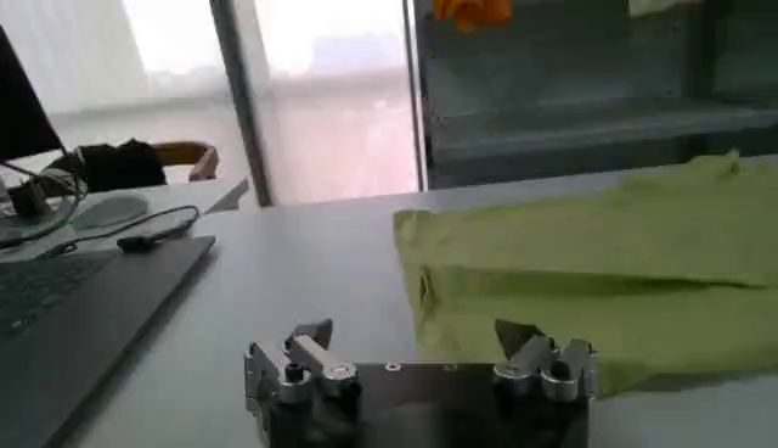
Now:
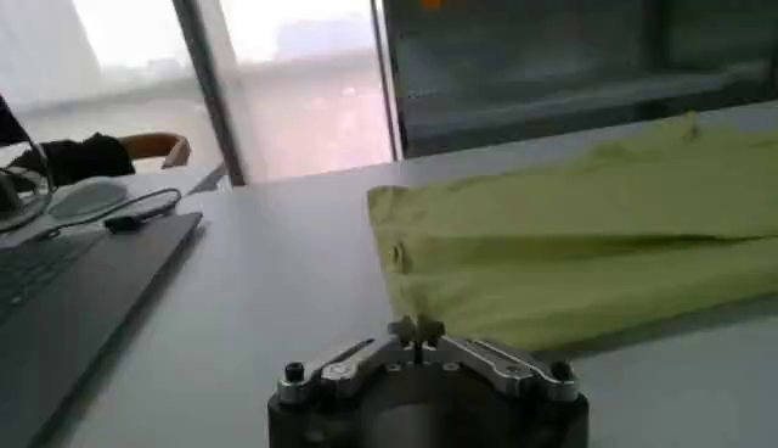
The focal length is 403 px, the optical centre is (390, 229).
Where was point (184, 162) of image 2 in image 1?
[211, 172]
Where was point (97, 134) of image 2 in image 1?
[133, 140]
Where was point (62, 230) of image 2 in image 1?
[79, 245]
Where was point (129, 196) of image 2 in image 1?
[149, 211]
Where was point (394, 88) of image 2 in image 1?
[423, 111]
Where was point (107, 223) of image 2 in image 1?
[121, 242]
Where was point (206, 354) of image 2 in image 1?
[195, 410]
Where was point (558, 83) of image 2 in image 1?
[593, 111]
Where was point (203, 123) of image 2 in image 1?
[234, 133]
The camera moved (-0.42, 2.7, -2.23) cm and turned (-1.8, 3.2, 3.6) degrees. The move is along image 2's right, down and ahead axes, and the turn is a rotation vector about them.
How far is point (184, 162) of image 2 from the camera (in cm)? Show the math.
Same point in image 1: (211, 172)
Lens distortion: small
With the camera's turn undone = (211, 172) rotated by (1.8, -3.2, -3.6) degrees = (179, 170)
Disparity in y = 170 - 162 = 8 px, too small to triangulate
Depth: about 131.7 cm
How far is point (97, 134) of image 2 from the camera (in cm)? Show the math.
Same point in image 1: (133, 140)
Lens distortion: small
With the camera's turn undone = (133, 140) rotated by (1.8, -3.2, -3.6) degrees = (92, 141)
Disparity in y = 141 - 134 = 7 px, too small to triangulate
Depth: about 150.0 cm
